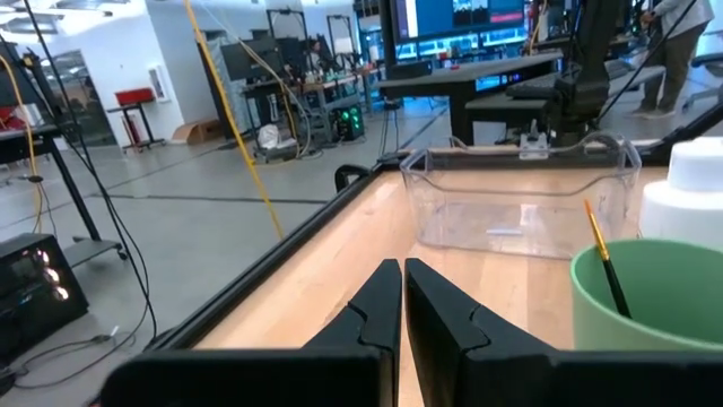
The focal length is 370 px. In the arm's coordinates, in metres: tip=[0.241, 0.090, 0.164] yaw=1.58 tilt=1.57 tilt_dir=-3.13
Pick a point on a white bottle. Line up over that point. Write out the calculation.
White bottle: pixel (687, 189)
Going straight down, the gripper lands: below the image
Offset right in the image ≈ 0.179 m
Offset up in the image ≈ 0.111 m
Image right, in the arm's axes = (cos(yaw), sin(yaw)) = (cos(1.58), sin(1.58)) = (-0.009, 1.000)
Image up, in the arm's axes = (-sin(yaw), cos(yaw)) = (-1.000, -0.009)
Move = offset right × image right + offset up × image up = 0.179 × (-0.009, 1.000) + 0.111 × (-1.000, -0.009) = (-0.113, 0.178) m
Goal = tip + move = (0.241, 0.090) + (-0.113, 0.178) = (0.128, 0.268) m
Length of the move = √((-0.113)² + 0.178²) = 0.211 m
Lined up already (within 0.02 m)? 0.211 ≥ 0.02, so no
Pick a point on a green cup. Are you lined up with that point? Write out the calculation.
Green cup: pixel (649, 296)
Going straight down, the gripper lands: below the image
Offset right in the image ≈ 0.139 m
Offset up in the image ≈ 0.079 m
Image right, in the arm's axes = (cos(yaw), sin(yaw)) = (cos(1.58), sin(1.58)) = (-0.009, 1.000)
Image up, in the arm's axes = (-sin(yaw), cos(yaw)) = (-1.000, -0.009)
Move = offset right × image right + offset up × image up = 0.139 × (-0.009, 1.000) + 0.079 × (-1.000, -0.009) = (-0.080, 0.138) m
Goal = tip + move = (0.241, 0.090) + (-0.080, 0.138) = (0.161, 0.228) m
Length of the move = √((-0.080)² + 0.138²) = 0.160 m
Lined up (within 0.02 m)? 0.160 ≥ 0.02, so no
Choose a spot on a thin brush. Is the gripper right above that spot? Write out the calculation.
Thin brush: pixel (606, 254)
Going straight down, the gripper lands: below the image
Offset right in the image ≈ 0.113 m
Offset up in the image ≈ 0.079 m
Image right, in the arm's axes = (cos(yaw), sin(yaw)) = (cos(1.58), sin(1.58)) = (-0.009, 1.000)
Image up, in the arm's axes = (-sin(yaw), cos(yaw)) = (-1.000, -0.009)
Move = offset right × image right + offset up × image up = 0.113 × (-0.009, 1.000) + 0.079 × (-1.000, -0.009) = (-0.080, 0.112) m
Goal = tip + move = (0.241, 0.090) + (-0.080, 0.112) = (0.161, 0.202) m
Length of the move = √((-0.080)² + 0.112²) = 0.138 m
Lined up (within 0.02 m)? 0.138 ≥ 0.02, so no
